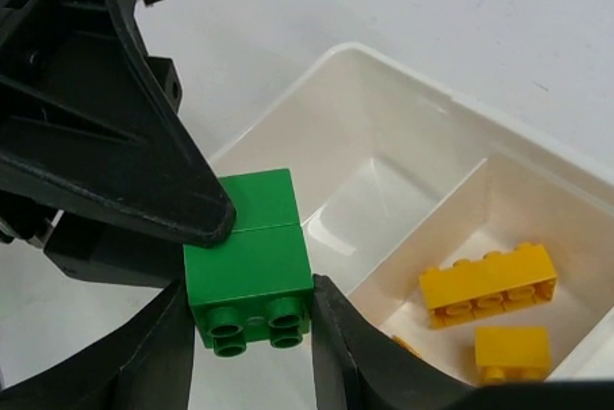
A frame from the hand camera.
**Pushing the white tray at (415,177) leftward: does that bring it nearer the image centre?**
yes

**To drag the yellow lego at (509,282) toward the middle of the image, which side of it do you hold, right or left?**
left

